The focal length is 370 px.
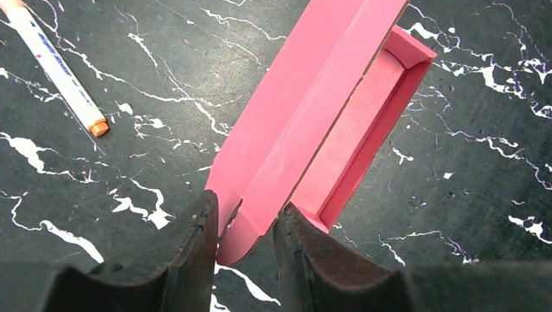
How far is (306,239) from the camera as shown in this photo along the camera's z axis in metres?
0.10

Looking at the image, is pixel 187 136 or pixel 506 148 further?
pixel 506 148

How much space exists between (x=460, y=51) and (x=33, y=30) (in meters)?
0.28

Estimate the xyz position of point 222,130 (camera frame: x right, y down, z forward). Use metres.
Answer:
(-0.035, -0.017, 0.239)

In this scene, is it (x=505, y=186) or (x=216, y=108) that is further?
(x=505, y=186)

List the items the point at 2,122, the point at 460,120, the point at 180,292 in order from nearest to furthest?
the point at 180,292 → the point at 2,122 → the point at 460,120

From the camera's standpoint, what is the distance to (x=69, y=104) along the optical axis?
221 mm

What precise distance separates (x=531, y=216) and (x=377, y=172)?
0.11m

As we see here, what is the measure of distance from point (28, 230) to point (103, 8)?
15.1 centimetres

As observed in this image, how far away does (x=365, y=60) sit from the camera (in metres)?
0.12

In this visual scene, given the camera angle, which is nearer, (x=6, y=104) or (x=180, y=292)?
(x=180, y=292)

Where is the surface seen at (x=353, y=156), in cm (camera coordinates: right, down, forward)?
(5.0, 0.0, 24.6)

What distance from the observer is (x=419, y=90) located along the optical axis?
0.836 ft

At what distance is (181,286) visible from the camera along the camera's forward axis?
7.1 cm

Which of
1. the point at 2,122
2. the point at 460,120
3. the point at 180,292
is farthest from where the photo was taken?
the point at 460,120

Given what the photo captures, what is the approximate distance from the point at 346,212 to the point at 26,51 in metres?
0.23

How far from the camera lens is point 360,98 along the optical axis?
0.24 m

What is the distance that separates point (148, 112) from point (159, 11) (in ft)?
0.21

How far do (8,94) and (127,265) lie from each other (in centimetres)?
21.3

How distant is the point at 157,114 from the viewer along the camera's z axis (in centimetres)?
23.5

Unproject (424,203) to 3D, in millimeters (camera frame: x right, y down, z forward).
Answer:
(100, 32, 257)

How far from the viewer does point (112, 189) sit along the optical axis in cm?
23.2

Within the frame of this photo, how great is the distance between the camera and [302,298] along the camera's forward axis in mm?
72
